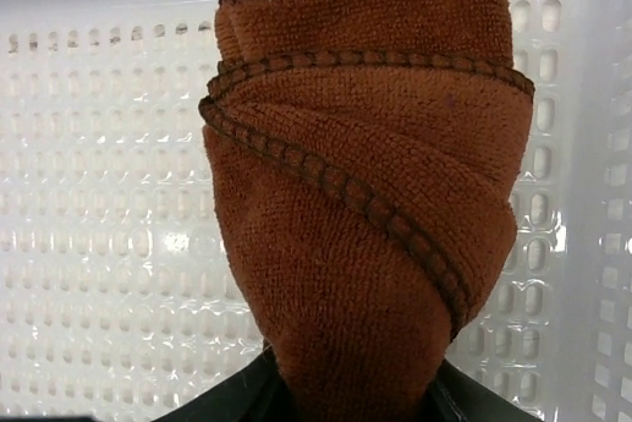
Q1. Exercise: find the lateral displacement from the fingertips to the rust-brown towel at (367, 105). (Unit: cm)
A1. right 0.3 cm

